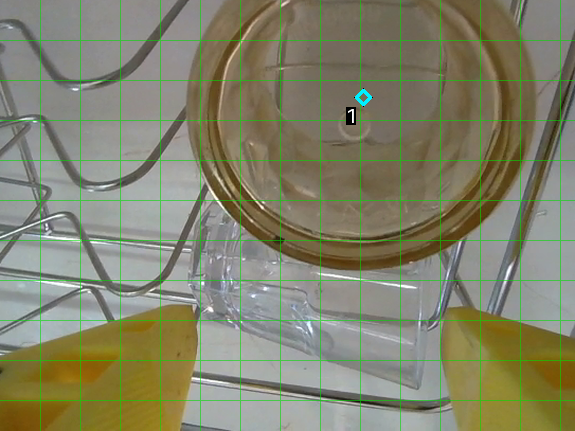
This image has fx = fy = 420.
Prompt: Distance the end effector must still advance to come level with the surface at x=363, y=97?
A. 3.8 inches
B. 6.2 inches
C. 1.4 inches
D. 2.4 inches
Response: A

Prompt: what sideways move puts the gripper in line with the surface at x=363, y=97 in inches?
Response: Right: 0.7 inches

